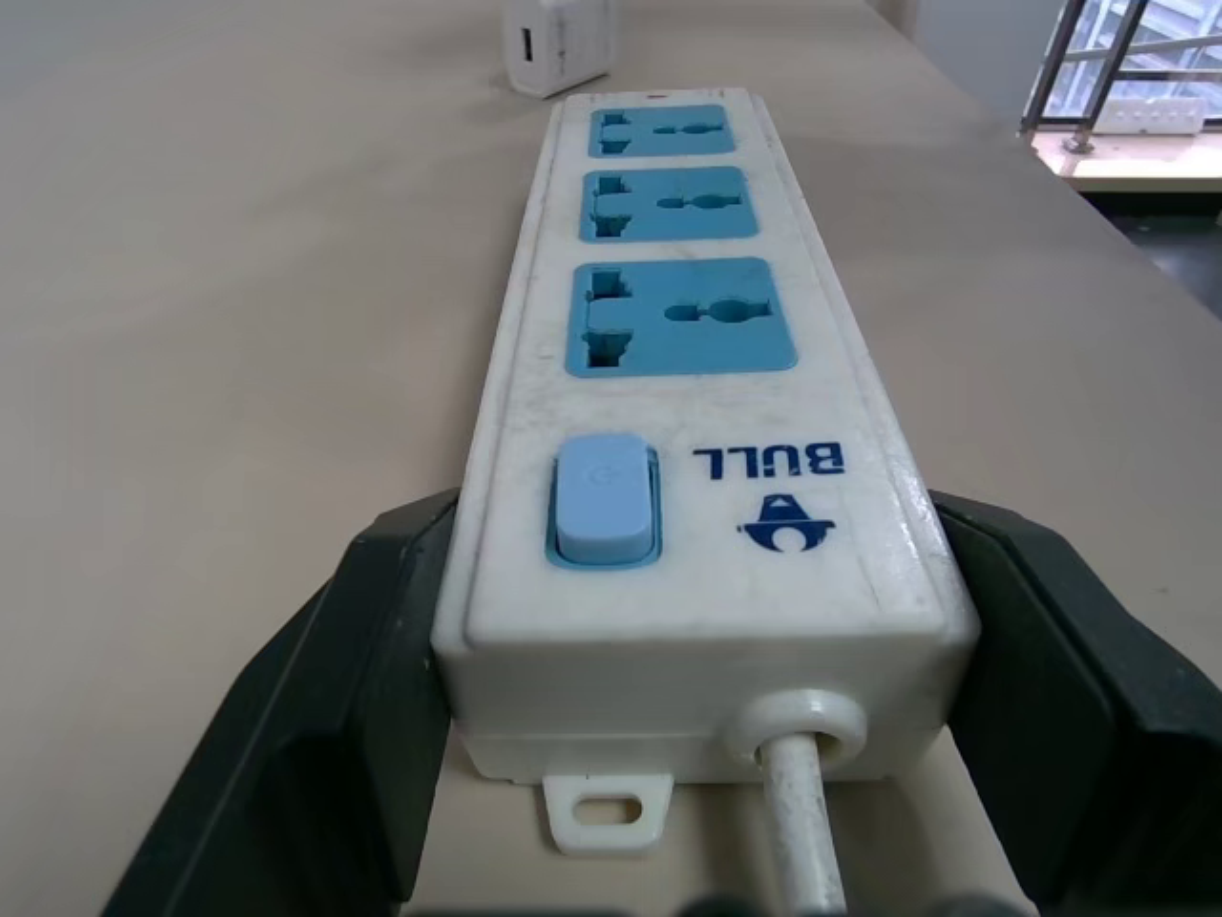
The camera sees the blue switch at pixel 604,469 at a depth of 0.087 meters.
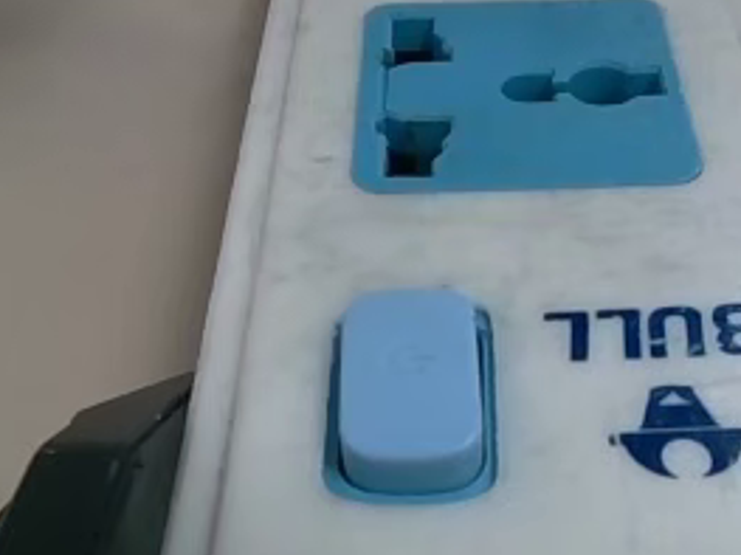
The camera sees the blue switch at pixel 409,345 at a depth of 0.086 meters.
